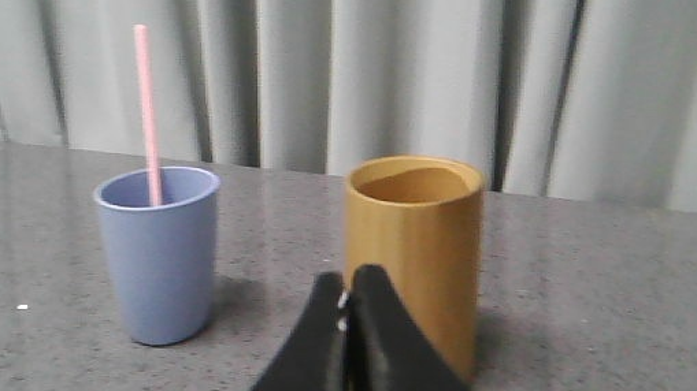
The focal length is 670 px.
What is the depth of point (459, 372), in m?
0.388
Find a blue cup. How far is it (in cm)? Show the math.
Position in the image: (160, 248)
Endpoints: (108, 266), (215, 245)
Size in the image = √((215 − 108)² + (266 − 245)²) = 109 px
True size ≈ 6.8 cm
Distance = focal length × true size / size in the image = 670 × 6.8 / 109 = 41.8 cm
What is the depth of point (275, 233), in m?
0.620
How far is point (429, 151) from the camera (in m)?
0.734
